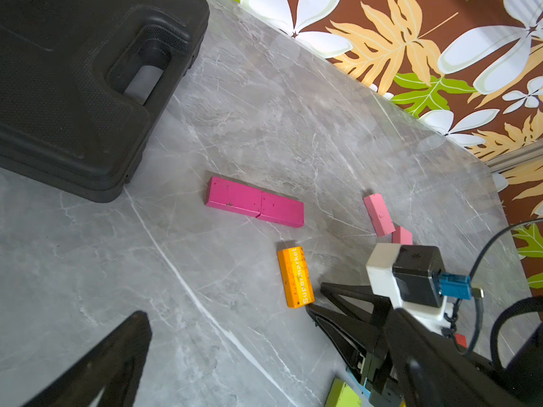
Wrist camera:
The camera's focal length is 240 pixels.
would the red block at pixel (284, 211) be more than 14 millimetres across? yes
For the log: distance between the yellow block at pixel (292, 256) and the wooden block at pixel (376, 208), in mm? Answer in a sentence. The yellow block at pixel (292, 256) and the wooden block at pixel (376, 208) are 180 millimetres apart.
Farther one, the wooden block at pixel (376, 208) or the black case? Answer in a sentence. Of the wooden block at pixel (376, 208) and the black case, the camera is farther from the wooden block.
